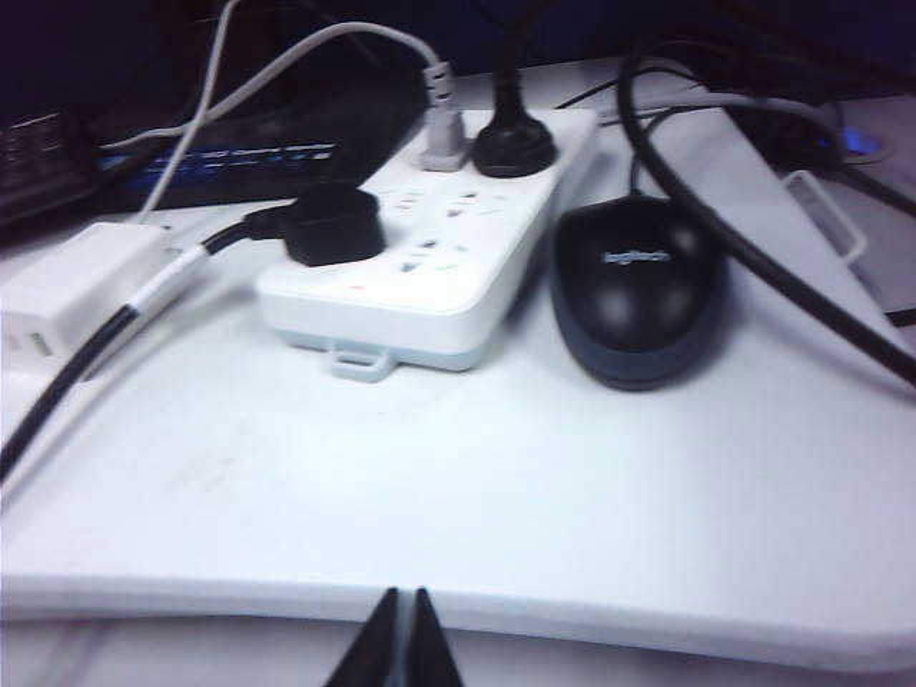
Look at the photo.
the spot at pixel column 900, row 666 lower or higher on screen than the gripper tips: lower
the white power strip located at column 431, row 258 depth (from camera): 233 mm
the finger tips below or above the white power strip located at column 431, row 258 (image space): below
